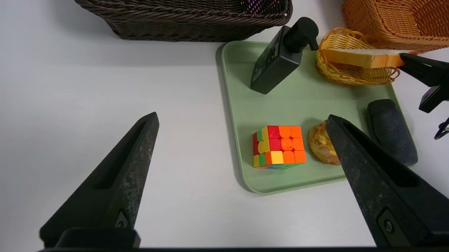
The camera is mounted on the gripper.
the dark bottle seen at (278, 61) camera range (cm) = 31
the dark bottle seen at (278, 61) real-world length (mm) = 132
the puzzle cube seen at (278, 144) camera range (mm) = 314
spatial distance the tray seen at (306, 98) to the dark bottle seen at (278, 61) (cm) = 14
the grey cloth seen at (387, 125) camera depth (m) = 0.41
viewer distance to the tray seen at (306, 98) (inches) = 17
